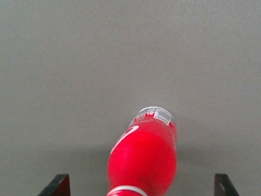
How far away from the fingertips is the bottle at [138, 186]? 28 mm.
